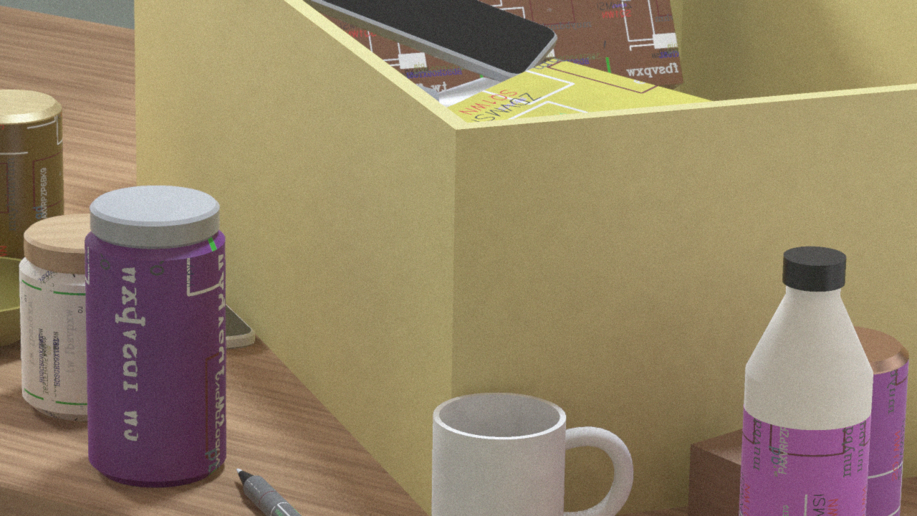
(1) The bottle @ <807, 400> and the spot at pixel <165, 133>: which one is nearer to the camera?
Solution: The bottle @ <807, 400>
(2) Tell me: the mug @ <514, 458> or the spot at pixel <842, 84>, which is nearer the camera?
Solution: The mug @ <514, 458>
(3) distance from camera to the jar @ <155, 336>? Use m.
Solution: 1.89 m
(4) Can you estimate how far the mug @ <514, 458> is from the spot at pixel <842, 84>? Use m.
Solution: 0.56 m
